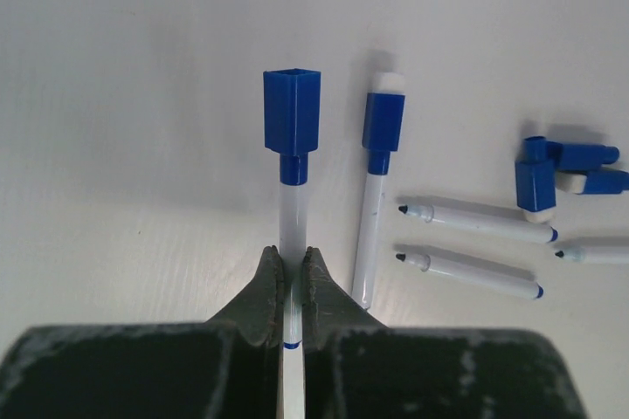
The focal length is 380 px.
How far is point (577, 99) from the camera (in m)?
0.177
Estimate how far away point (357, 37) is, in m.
0.155
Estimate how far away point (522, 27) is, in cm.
16.3
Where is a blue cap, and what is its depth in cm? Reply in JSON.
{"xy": [291, 85], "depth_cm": 10.4}
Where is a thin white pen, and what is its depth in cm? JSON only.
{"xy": [615, 255], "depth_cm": 20.2}
